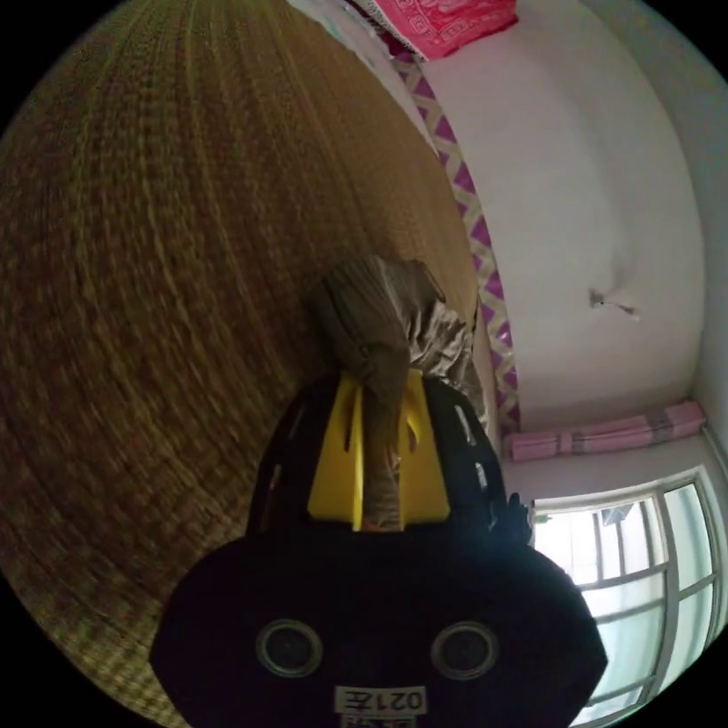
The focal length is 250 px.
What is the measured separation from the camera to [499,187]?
1.258 meters

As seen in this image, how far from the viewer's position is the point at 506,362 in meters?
1.911

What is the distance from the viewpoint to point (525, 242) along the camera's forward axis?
1.389 m

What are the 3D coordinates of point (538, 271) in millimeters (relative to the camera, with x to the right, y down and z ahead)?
(1259, -690, 1446)

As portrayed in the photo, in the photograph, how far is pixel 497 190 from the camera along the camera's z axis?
127.8 cm

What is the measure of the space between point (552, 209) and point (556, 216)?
2.19 inches

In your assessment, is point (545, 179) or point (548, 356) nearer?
point (545, 179)

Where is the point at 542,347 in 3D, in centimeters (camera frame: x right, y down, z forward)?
(146.8, -14.2, 171.0)

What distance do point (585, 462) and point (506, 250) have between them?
1.894 m

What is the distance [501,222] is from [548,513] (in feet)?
7.499

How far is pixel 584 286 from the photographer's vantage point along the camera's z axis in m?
1.317

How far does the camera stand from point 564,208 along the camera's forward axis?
3.680 ft

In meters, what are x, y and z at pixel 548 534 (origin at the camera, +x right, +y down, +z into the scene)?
(1.533, 1.464, 1.414)

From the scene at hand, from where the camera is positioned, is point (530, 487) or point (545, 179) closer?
point (545, 179)

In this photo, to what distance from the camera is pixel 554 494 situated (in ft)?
4.747

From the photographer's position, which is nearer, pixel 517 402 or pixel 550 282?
pixel 550 282

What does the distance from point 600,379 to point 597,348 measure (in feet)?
1.053

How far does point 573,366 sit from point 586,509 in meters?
1.227

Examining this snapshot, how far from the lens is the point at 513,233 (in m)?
1.392

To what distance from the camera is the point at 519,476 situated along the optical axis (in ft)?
5.751

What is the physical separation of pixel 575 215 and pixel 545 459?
6.566 feet
